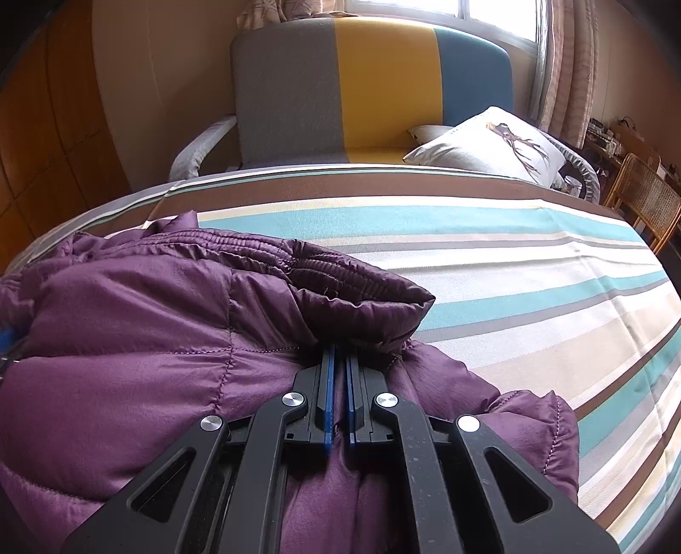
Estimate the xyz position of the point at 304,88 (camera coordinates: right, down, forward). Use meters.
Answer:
(-0.128, -0.685, 0.717)

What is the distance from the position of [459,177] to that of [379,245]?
0.155 meters

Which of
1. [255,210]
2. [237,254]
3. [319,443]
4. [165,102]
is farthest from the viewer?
[165,102]

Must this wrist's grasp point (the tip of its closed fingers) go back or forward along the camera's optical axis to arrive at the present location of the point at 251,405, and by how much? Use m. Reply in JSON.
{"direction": "back", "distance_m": 0.033}

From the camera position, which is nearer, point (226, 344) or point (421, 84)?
point (226, 344)

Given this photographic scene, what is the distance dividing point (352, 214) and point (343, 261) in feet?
0.357

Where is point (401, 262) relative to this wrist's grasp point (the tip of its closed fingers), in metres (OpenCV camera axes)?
(0.042, -0.054, 0.061)

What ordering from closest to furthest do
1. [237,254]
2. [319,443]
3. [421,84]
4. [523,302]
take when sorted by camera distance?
[319,443] < [237,254] < [523,302] < [421,84]

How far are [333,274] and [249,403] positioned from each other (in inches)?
2.82

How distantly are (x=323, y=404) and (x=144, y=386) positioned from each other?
0.295 ft

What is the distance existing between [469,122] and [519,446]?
2.514 feet

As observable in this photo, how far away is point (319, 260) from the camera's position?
134 millimetres

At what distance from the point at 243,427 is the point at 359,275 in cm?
8.4

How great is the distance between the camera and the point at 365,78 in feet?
2.310

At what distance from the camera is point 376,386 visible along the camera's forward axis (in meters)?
0.091

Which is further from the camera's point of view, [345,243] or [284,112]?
[284,112]

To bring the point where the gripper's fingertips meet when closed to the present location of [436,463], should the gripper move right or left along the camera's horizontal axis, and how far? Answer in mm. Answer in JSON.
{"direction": "right", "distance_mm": 23}

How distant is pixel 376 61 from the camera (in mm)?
664

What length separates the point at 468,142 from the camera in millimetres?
511

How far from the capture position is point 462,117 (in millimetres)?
797

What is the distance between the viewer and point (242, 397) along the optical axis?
98mm

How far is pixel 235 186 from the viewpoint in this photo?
0.854 feet

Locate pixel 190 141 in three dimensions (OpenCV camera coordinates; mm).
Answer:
(-807, -769, 1072)

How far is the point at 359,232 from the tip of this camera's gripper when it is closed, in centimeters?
11.4

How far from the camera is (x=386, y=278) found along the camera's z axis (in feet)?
0.406

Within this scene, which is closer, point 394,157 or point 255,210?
point 255,210

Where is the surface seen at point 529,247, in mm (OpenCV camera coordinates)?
(177, -36, 201)
